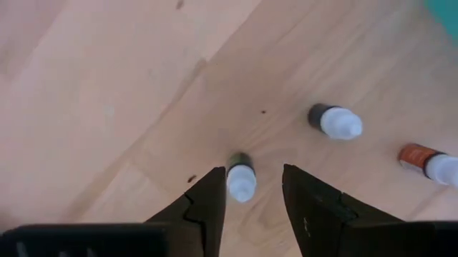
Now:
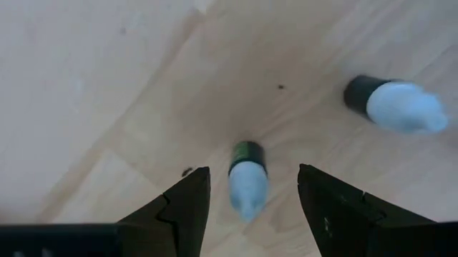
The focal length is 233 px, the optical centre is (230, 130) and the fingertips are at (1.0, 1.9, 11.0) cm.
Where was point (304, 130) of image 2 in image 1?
[281, 143]
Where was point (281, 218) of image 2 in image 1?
[267, 217]
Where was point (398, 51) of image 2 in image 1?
[340, 88]
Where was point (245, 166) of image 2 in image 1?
[239, 170]
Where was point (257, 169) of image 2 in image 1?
[249, 173]
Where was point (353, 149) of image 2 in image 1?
[318, 156]
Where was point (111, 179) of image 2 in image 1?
[128, 188]
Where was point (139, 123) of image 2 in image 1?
[154, 142]
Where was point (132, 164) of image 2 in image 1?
[146, 174]
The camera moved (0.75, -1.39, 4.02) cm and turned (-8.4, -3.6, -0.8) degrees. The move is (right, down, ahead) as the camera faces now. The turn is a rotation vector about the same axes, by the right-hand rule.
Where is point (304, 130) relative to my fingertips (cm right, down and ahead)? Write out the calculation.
Same point in image 1: (281, 143)
Lens distortion: small
Without the rotation = (281, 143) rotated by (8.4, 3.6, 0.8) degrees = (297, 110)
Shift in y = 110 - 130 = -20 px
Pixels from centre = 110 - 130 = -20 px
Depth = (focal length × move down - pixels from centre × move ahead) / shift = (233 × (-1.39) - (-20) × 4.02) / (-20) = (-323.87 - (-80.4)) / (-20) = -243.47 / (-20) = 12.2 cm
Right of the camera = (x - centre x) × depth / focal length = (304 - 230) × 12.2 / 233 = 3.9 cm
Down from the camera = (y - centre y) × depth / focal length = (130 - 130) × 12.2 / 233 = 0.0 cm
From the fingertips = (right, down, depth) - fingertips = (3.9, 0.0, 12.2) - (1.0, 1.9, 11.0) = (2.9, -1.9, 1.2) cm
Between the fingers? no
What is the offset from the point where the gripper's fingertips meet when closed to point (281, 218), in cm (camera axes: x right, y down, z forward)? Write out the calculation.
Same point in image 1: (267, 217)
Lens distortion: small
Without the rotation = (267, 217) rotated by (8.4, 3.6, 0.8) degrees = (279, 181)
Shift in y = 181 - 218 = -37 px
Pixels from centre = 181 - 130 = 51 px
Depth = (focal length × move down - pixels from centre × move ahead) / shift = (233 × (-1.39) - 51 × 4.02) / (-37) = (-323.87 - 205.02) / (-37) = -528.89 / (-37) = 14.3 cm
Right of the camera = (x - centre x) × depth / focal length = (281 - 230) × 14.3 / 233 = 3.1 cm
Down from the camera = (y - centre y) × depth / focal length = (218 - 130) × 14.3 / 233 = 5.4 cm
From the fingertips = (right, down, depth) - fingertips = (3.1, 5.4, 14.3) - (1.0, 1.9, 11.0) = (2.1, 3.5, 3.3) cm
Between the fingers? no
